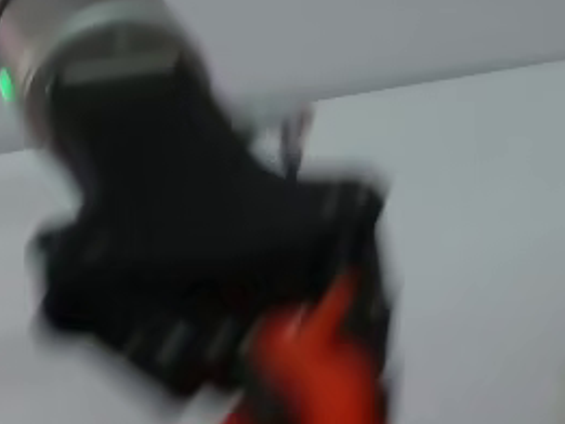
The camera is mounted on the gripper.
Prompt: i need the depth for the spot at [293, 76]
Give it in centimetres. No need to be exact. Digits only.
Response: 94

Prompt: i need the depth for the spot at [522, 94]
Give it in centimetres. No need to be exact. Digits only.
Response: 93

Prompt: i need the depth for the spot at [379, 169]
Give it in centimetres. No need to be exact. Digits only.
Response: 82

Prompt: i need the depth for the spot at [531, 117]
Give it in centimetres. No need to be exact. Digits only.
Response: 88

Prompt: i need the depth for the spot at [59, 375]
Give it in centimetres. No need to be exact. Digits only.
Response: 62

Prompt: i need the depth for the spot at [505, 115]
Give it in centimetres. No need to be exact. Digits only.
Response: 89

